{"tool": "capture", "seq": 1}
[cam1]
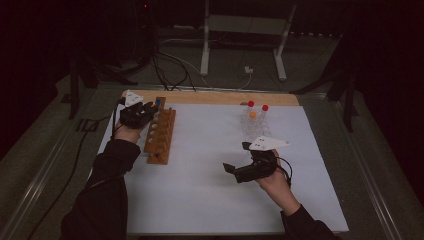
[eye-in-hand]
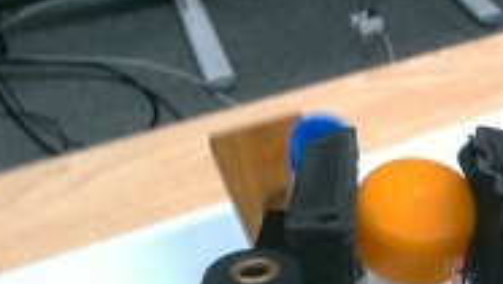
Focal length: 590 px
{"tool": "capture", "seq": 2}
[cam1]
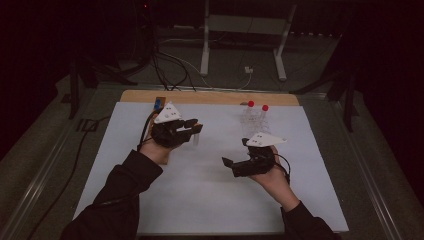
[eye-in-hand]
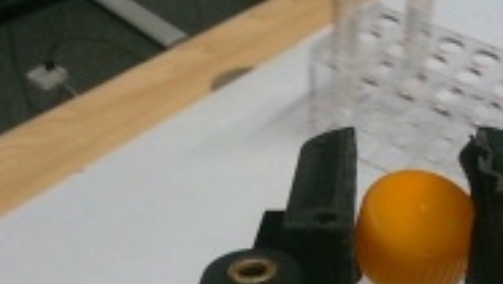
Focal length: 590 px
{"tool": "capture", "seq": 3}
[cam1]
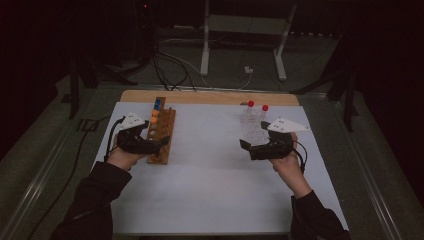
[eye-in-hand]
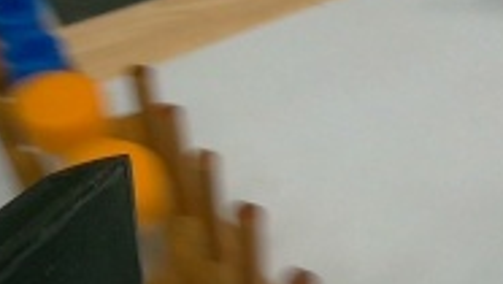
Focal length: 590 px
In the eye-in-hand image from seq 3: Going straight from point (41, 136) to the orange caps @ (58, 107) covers 8 mm.
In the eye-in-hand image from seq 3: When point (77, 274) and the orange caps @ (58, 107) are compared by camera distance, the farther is the orange caps @ (58, 107).
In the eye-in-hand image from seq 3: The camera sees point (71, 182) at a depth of 82 mm.
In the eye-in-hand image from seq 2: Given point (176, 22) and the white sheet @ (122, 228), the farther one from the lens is point (176, 22).
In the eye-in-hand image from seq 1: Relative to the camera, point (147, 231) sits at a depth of 302 mm.
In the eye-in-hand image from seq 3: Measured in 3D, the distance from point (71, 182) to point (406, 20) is 350 mm.
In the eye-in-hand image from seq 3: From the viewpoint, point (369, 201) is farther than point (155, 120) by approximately 49 mm.
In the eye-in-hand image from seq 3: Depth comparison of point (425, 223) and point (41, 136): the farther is point (425, 223).
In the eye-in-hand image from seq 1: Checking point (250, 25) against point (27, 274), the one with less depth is point (27, 274).
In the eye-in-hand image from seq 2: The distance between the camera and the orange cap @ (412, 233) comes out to 86 mm.
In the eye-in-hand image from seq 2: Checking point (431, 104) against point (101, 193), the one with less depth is point (431, 104).
